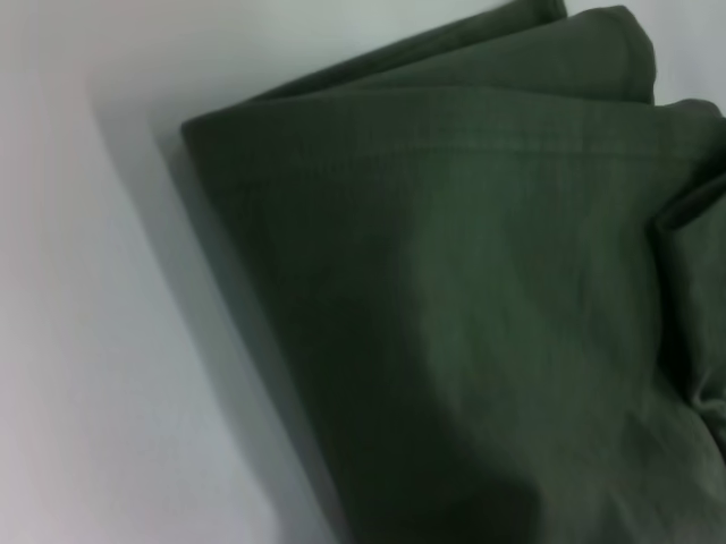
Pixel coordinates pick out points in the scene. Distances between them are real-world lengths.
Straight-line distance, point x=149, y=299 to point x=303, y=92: 80 mm.
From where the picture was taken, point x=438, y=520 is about 185 mm away.
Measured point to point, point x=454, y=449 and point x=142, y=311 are 87 mm apart.
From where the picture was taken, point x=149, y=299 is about 165 mm away.
